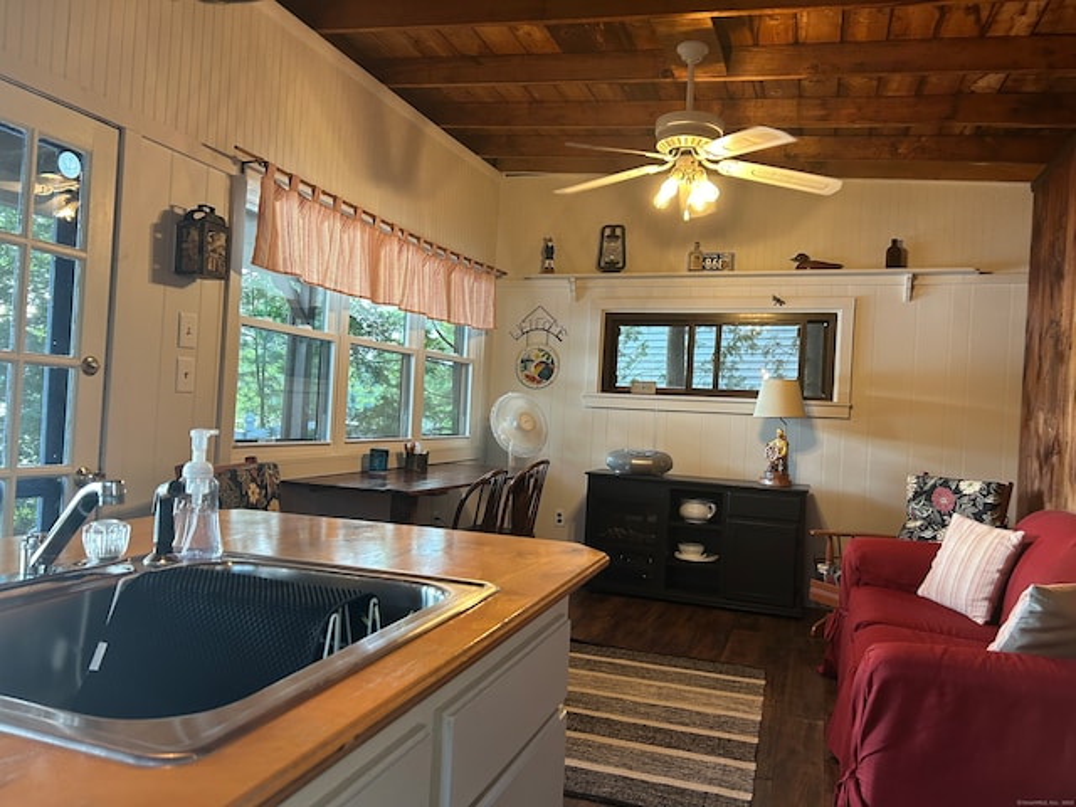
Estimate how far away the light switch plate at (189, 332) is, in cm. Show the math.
Opposite edges: (188, 312), (187, 348)
True span ~ 14.0 cm
Apparent span = sqrt((188 - 187)**2 + (348 - 312)**2) = 36 px
Focal length ~ 810 px
Distance = focal length * true span / apparent span = 810 * 14.0 / 36 = 315.0 cm
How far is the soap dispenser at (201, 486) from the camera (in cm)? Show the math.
Opposite edges: (198, 428), (198, 559)
True span ~ 23.6 cm
Apparent span = 559 - 428 = 131 px
Distance = focal length * true span / apparent span = 810 * 23.6 / 131 = 145.9 cm
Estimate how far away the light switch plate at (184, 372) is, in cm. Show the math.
Opposite edges: (186, 356), (184, 393)
True span ~ 14.1 cm
Apparent span = sqrt((186 - 184)**2 + (393 - 356)**2) = 37 px
Distance = focal length * true span / apparent span = 810 * 14.1 / 37 = 308.7 cm
